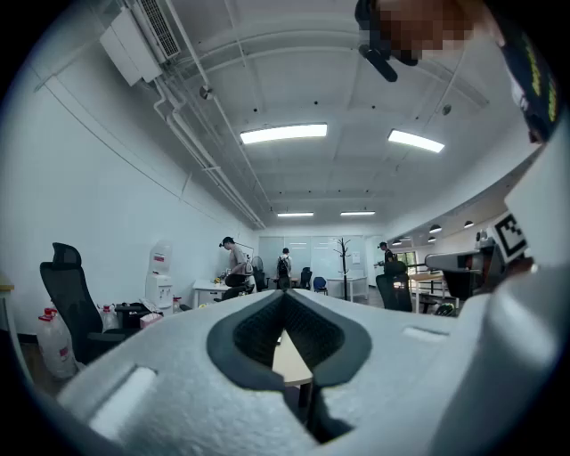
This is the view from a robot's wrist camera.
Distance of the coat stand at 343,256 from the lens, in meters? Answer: approximately 2.647 meters
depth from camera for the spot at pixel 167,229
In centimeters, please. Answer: approximately 177.5 centimeters
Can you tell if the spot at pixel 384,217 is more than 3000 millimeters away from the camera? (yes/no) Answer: yes
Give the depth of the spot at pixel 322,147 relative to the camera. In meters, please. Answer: approximately 2.910 meters
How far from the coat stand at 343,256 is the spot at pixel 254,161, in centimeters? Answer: approximately 321.4 centimeters
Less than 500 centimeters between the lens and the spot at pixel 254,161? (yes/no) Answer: yes
